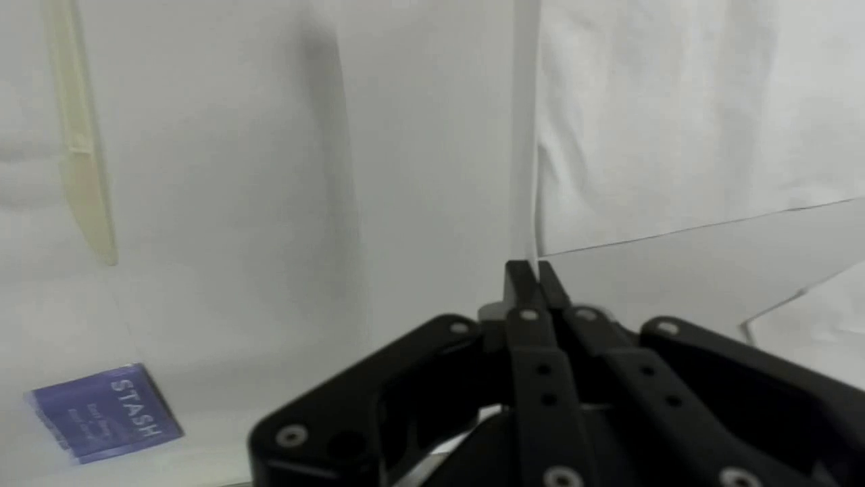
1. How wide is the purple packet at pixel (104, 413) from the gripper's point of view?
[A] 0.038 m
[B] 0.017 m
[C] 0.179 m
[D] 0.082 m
D
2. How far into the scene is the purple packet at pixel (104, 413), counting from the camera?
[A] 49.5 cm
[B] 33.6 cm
B
